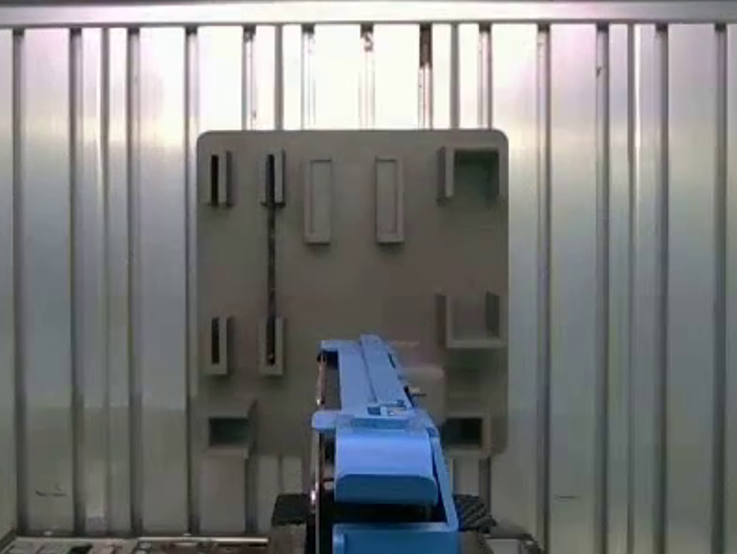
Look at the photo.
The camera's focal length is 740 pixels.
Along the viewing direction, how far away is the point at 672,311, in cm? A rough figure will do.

51 cm

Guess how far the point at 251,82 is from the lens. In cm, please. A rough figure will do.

50 cm

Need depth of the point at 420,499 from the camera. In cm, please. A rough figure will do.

13 cm

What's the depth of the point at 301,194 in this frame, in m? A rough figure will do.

0.49 m

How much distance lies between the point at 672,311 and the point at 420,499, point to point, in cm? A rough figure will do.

43 cm

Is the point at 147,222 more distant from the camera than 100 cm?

Nope

